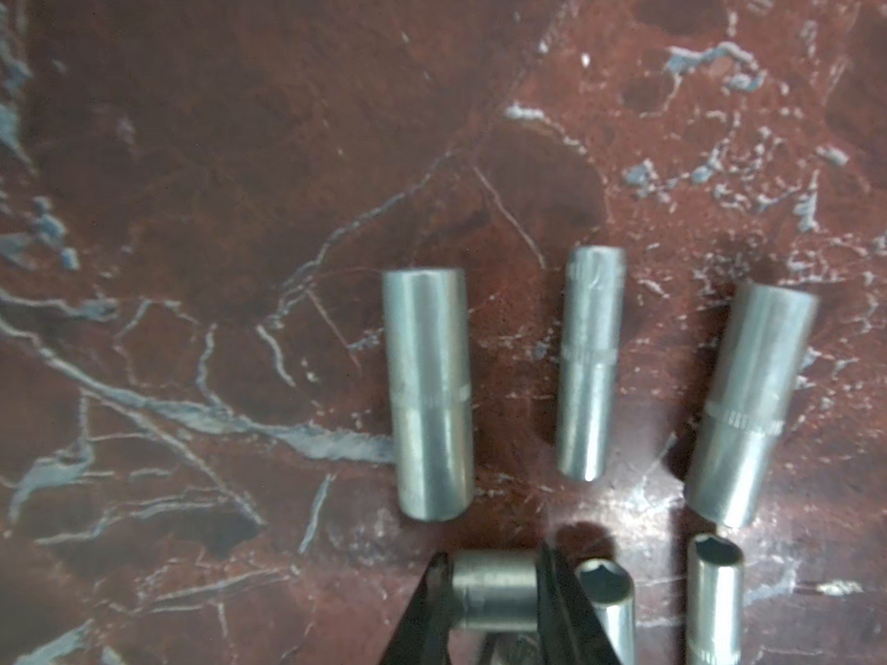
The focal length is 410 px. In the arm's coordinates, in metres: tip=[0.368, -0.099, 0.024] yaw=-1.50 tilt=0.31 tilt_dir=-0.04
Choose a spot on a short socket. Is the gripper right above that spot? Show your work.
Short socket: at (495, 595)
Spot straight below the gripper: (496, 568)
Offset right in the image ≈ 0.000 m
Offset up in the image ≈ -0.003 m
Image right, in the arm's axes = (cos(yaw), sin(yaw)) = (cos(-1.50), sin(-1.50)) = (0.071, -0.997)
Image up, in the arm's axes = (-sin(yaw), cos(yaw)) = (0.997, 0.071)
Move = offset right × image right + offset up × image up = 0.000 × (0.071, -0.997) + (-0.003) × (0.997, 0.071) = (-0.003, 0.000) m
New position = tip + move = (0.368, -0.099) + (-0.003, 0.000) = (0.365, -0.099) m
Length of the move = √((-0.003)² + 0.000²) = 0.003 m
Lined up (within 0.02 m)? 0.003 < 0.02, so yes
